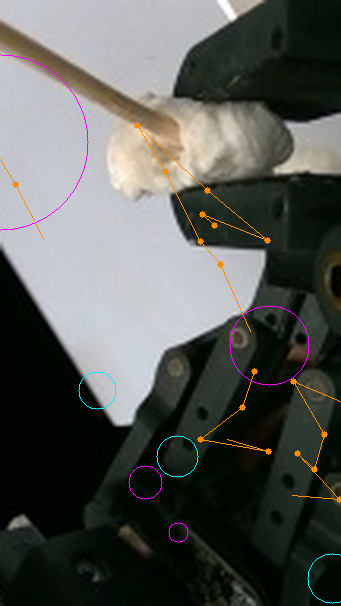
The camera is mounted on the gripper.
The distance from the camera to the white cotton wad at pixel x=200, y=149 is 105 millimeters.
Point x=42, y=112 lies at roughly 371 millimeters from the camera.
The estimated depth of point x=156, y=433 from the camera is 179 millimeters.
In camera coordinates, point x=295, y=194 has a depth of 74 millimeters.
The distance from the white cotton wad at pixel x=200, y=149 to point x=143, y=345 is 340 millimeters.
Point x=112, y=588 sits 159 millimeters from the camera.
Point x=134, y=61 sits 294 millimeters from the camera.
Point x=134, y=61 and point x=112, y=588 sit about 216 millimeters from each other.
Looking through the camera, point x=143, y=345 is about 441 millimeters away.
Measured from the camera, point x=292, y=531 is 157 millimeters away.
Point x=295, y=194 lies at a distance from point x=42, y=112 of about 322 millimeters.
